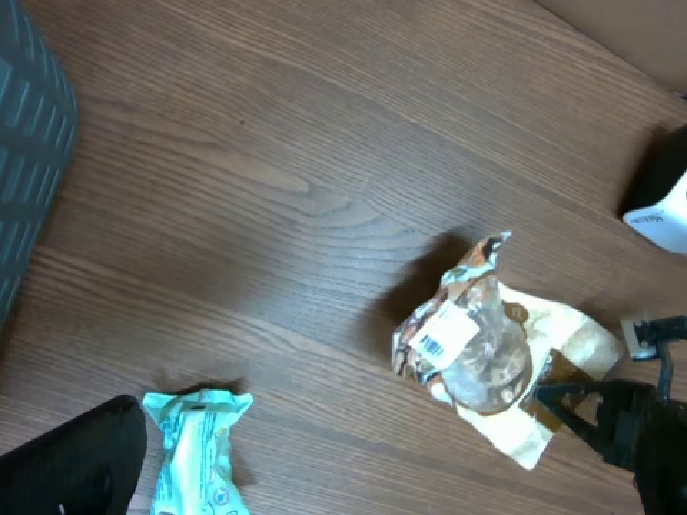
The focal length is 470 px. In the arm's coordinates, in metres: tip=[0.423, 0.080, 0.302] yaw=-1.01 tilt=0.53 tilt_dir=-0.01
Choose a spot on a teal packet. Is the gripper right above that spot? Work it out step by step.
Teal packet: pixel (195, 417)
Going straight down, the gripper lands at: (270, 292)
Gap right in the picture ≈ -0.056 m
Gap up in the picture ≈ -0.088 m
Picture right, in the arm's axes = (cos(yaw), sin(yaw)) = (cos(-1.01), sin(-1.01)) = (0.532, -0.847)
Picture up, in the arm's axes = (-sin(yaw), cos(yaw)) = (0.847, 0.532)
Move = gap right × picture right + gap up × picture up = -0.056 × (0.532, -0.847) + (-0.088) × (0.847, 0.532) = (-0.104, 0.001) m
Goal = tip + move = (0.423, 0.080) + (-0.104, 0.001) = (0.319, 0.081) m
Distance to move = √((-0.104)² + 0.001²) = 0.104 m
Lined up (within 0.02 m)? 0.104 ≥ 0.02, so no
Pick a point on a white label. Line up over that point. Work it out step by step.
White label: pixel (448, 329)
Going straight down, the gripper lands at: (270, 292)
Gap right in the picture ≈ 0.125 m
Gap up in the picture ≈ -0.023 m
Picture right, in the arm's axes = (cos(yaw), sin(yaw)) = (cos(-1.01), sin(-1.01)) = (0.532, -0.847)
Picture up, in the arm's axes = (-sin(yaw), cos(yaw)) = (0.847, 0.532)
Move = gap right × picture right + gap up × picture up = 0.125 × (0.532, -0.847) + (-0.023) × (0.847, 0.532) = (0.047, -0.118) m
Goal = tip + move = (0.423, 0.080) + (0.047, -0.118) = (0.470, -0.038) m
Distance to move = √(0.047² + (-0.118)²) = 0.127 m
Lined up before the move (within 0.02 m)? 0.127 ≥ 0.02, so no
